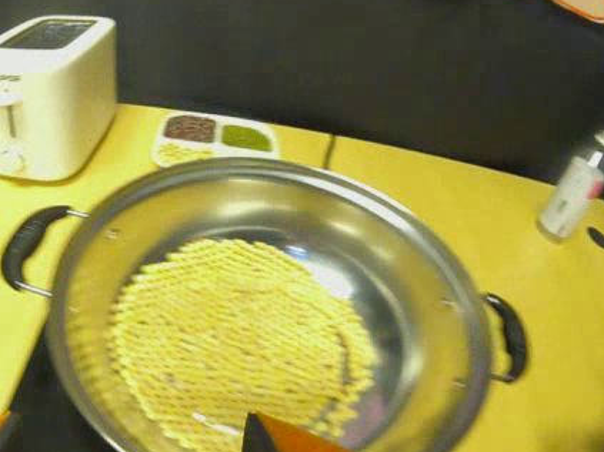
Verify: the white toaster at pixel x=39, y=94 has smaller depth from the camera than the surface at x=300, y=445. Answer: No.
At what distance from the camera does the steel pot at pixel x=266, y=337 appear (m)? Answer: 0.312 m.
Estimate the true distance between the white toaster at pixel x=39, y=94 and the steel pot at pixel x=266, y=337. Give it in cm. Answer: 31.9 cm.
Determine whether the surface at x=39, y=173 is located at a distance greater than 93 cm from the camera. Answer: No.
